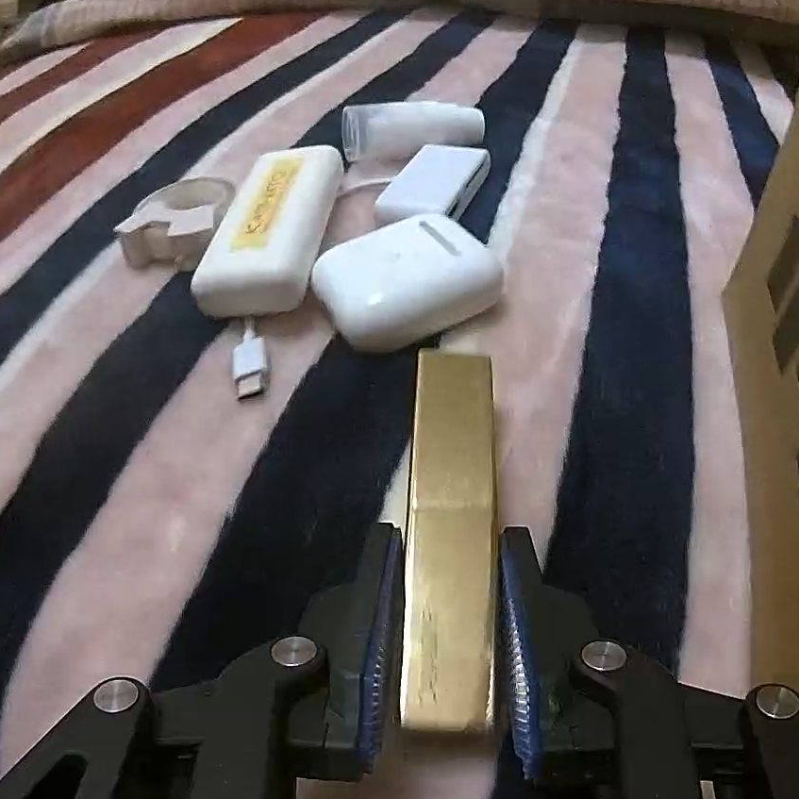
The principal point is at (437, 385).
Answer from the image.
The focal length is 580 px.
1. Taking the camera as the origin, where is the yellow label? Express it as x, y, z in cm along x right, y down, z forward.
(-5.5, -5.3, 17.1)
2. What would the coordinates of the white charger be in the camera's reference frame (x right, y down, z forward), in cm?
(-0.1, -7.8, 20.2)
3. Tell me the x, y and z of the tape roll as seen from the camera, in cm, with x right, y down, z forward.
(-9.0, -6.2, 17.9)
